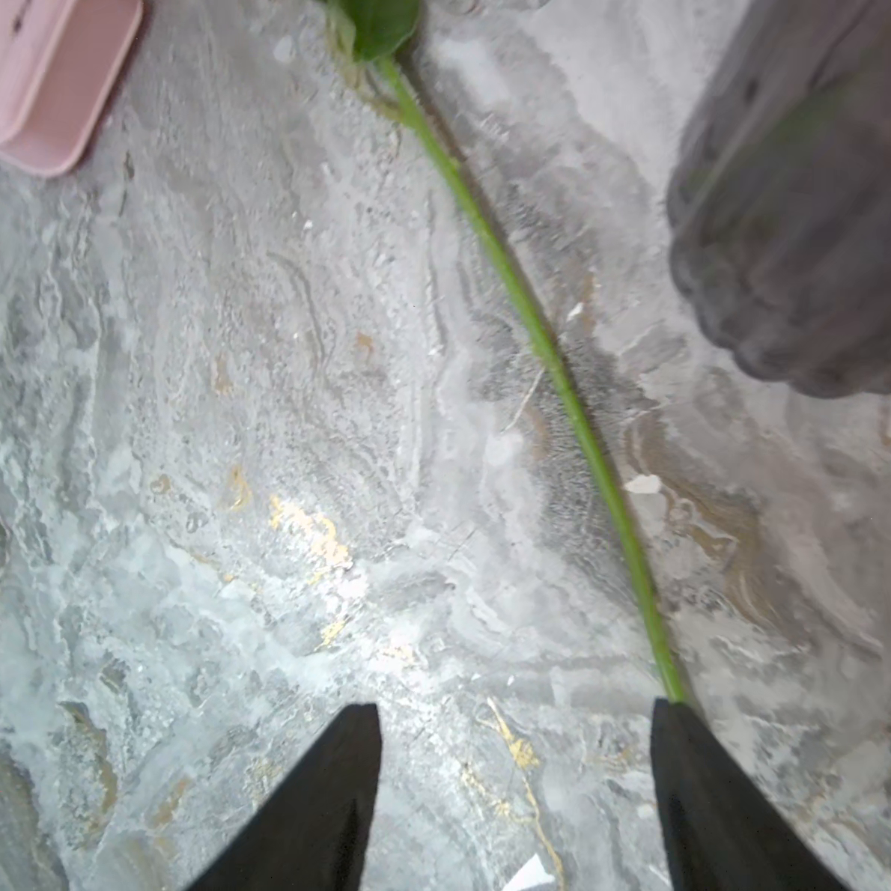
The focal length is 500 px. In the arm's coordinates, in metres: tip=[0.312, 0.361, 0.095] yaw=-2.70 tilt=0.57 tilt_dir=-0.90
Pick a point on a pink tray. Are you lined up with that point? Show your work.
Pink tray: at (6, 70)
Where the gripper would land: (557, 621)
Gap right in the picture ≈ -0.210 m
Gap up in the picture ≈ 0.192 m
Picture right, in the arm's axes = (cos(yaw), sin(yaw)) = (cos(-2.70), sin(-2.70)) = (-0.904, -0.427)
Picture up, in the arm's axes = (-sin(yaw), cos(yaw)) = (0.427, -0.904)
Move = gap right · picture right + gap up · picture up = -0.210 · (-0.904, -0.427) + 0.192 · (0.427, -0.904) = (0.272, -0.084) m
New position = tip + move = (0.312, 0.361) + (0.272, -0.084) = (0.584, 0.277) m
Length of the move = √(0.272² + (-0.084)²) = 0.285 m
Lined up (within 0.02 m)? 0.285 ≥ 0.02, so no
